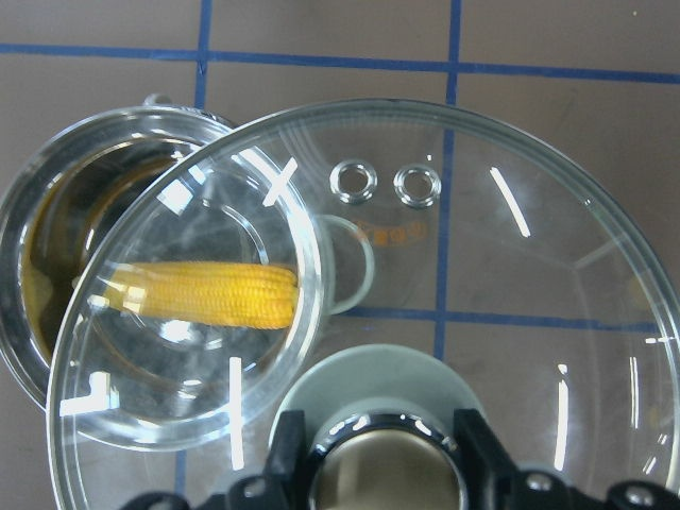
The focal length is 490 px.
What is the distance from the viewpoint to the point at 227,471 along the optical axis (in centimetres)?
25.7

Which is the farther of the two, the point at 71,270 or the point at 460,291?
the point at 460,291

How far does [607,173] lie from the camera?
466 millimetres

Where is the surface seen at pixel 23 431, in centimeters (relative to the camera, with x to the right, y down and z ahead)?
(-31.6, 17.6, 47.7)

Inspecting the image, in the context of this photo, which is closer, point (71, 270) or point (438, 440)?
point (438, 440)

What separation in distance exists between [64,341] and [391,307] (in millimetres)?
281

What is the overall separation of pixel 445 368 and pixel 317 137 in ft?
0.367

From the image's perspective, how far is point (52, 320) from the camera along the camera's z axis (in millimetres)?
370

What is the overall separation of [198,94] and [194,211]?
29.5 centimetres

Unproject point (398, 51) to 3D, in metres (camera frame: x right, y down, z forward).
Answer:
(0.050, -0.192, 0.470)

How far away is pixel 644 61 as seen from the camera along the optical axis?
46.5 centimetres

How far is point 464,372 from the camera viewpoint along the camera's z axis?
0.467 m

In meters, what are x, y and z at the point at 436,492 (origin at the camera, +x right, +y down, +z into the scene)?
(0.022, 0.060, 0.122)

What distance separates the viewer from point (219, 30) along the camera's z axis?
0.472 meters

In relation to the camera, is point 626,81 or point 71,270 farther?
point 626,81

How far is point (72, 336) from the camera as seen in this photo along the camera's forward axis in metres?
0.202

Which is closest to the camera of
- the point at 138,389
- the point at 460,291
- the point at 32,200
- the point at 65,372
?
the point at 65,372

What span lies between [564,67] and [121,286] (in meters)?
0.440

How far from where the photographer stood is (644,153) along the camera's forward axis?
46.5 cm

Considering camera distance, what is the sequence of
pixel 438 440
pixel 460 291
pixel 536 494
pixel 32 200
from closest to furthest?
pixel 536 494, pixel 438 440, pixel 32 200, pixel 460 291

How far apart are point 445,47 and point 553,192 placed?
0.302m

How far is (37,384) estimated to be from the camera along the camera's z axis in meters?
0.342
